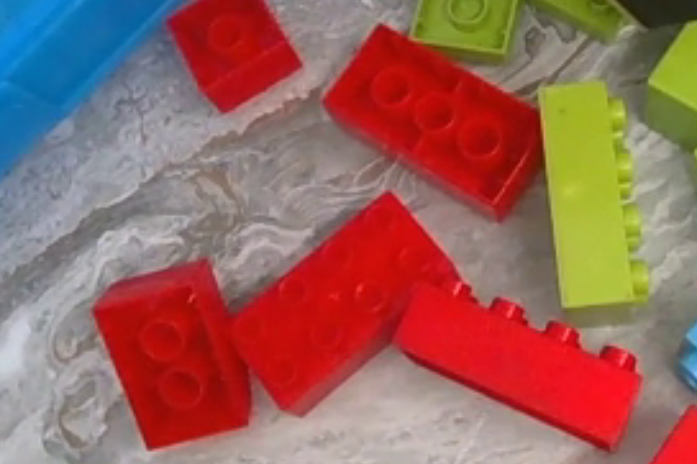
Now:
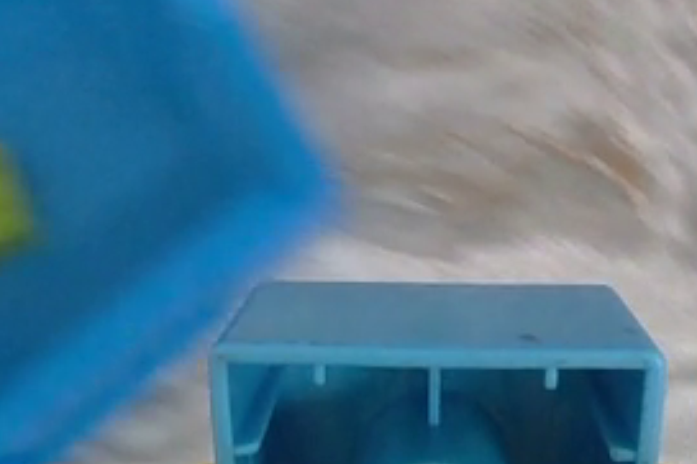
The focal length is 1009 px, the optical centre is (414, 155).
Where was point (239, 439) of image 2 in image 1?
moved
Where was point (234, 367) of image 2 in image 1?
moved
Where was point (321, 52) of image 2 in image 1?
out of view
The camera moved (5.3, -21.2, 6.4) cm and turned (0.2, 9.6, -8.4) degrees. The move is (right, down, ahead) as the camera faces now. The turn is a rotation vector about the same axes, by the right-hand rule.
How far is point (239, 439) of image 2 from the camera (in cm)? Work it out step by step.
Same point in image 1: it moved, so can't triangulate
Depth by eye ≈ 7.0 cm
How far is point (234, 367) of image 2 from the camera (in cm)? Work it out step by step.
Same point in image 1: it moved, so can't triangulate
Depth by eye ≈ 7.1 cm
